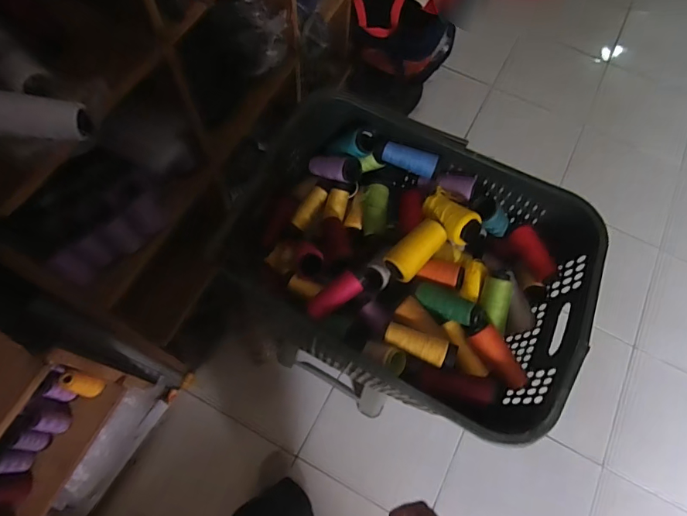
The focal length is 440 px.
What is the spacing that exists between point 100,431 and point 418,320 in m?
0.792

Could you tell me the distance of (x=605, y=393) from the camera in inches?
54.06

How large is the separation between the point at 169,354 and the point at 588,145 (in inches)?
65.07

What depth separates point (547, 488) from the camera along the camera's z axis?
1.321 metres

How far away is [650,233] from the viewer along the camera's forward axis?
1544 mm

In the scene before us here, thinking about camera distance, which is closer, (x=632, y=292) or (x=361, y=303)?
(x=361, y=303)

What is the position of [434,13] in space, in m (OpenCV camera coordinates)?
(0.243, -0.651, 1.183)

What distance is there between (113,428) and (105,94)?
2.755ft

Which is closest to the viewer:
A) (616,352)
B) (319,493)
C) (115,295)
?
(115,295)

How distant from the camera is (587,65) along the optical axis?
181.6 cm

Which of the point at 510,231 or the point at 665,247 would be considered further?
the point at 665,247

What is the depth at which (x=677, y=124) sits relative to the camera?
1.713m

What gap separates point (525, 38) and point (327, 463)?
174.0 cm

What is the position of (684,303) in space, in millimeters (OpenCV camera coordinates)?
(1153, 153, 1501)

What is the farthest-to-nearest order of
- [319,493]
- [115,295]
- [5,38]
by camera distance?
[319,493] > [115,295] > [5,38]

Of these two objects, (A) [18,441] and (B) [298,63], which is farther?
(B) [298,63]

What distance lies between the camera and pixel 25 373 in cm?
70.7

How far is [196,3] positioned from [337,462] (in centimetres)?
115.1

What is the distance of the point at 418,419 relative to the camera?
1.266 m

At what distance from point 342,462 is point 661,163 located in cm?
157.7

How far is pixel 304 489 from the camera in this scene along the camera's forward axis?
1233mm

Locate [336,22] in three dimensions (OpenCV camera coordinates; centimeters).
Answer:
(-1.8, -63.2, 119.3)

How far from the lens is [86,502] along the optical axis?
3.478 ft
